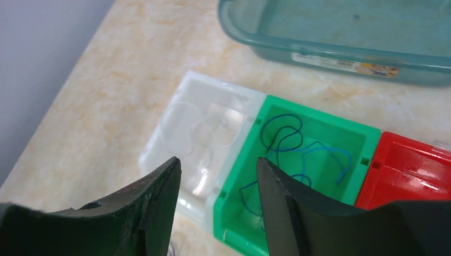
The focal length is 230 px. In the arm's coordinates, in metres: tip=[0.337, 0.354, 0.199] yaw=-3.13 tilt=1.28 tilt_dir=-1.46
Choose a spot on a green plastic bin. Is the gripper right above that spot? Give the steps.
Green plastic bin: pixel (239, 229)
Spot straight below the gripper: (265, 194)
Offset right in the picture ≈ -0.030 m
Offset up in the picture ≈ -0.043 m
Picture right, in the arm's axes = (cos(yaw), sin(yaw)) = (cos(-3.13), sin(-3.13)) = (-1.000, -0.012)
Picture up, in the arm's axes = (-sin(yaw), cos(yaw)) = (0.012, -1.000)
Move = offset right × picture right + offset up × picture up = -0.030 × (-1.000, -0.012) + (-0.043) × (0.012, -1.000) = (0.029, 0.043) m
Target = tip + move = (0.337, 0.354) + (0.029, 0.043) = (0.366, 0.397) m
Length of the move = √(0.029² + 0.043²) = 0.052 m
Lined up (within 0.02 m)? 0.052 ≥ 0.02, so no
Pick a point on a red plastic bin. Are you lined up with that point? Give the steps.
Red plastic bin: pixel (409, 170)
Spot straight below the gripper: (265, 194)
Offset right in the picture ≈ 0.164 m
Offset up in the picture ≈ 0.016 m
Picture right, in the arm's axes = (cos(yaw), sin(yaw)) = (cos(-3.13), sin(-3.13)) = (-1.000, -0.012)
Picture up, in the arm's axes = (-sin(yaw), cos(yaw)) = (0.012, -1.000)
Move = offset right × picture right + offset up × picture up = 0.164 × (-1.000, -0.012) + 0.016 × (0.012, -1.000) = (-0.164, -0.018) m
Target = tip + move = (0.337, 0.354) + (-0.164, -0.018) = (0.173, 0.336) m
Length of the move = √((-0.164)² + (-0.018)²) = 0.165 m
Lined up (within 0.02 m)? 0.165 ≥ 0.02, so no
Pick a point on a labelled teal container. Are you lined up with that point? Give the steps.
Labelled teal container: pixel (379, 38)
Spot straight below the gripper: (265, 194)
Offset right in the picture ≈ 0.180 m
Offset up in the picture ≈ 0.206 m
Picture right, in the arm's axes = (cos(yaw), sin(yaw)) = (cos(-3.13), sin(-3.13)) = (-1.000, -0.012)
Picture up, in the arm's axes = (-sin(yaw), cos(yaw)) = (0.012, -1.000)
Move = offset right × picture right + offset up × picture up = 0.180 × (-1.000, -0.012) + 0.206 × (0.012, -1.000) = (-0.178, -0.208) m
Target = tip + move = (0.337, 0.354) + (-0.178, -0.208) = (0.159, 0.146) m
Length of the move = √((-0.178)² + (-0.208)²) = 0.274 m
Lined up (within 0.02 m)? 0.274 ≥ 0.02, so no
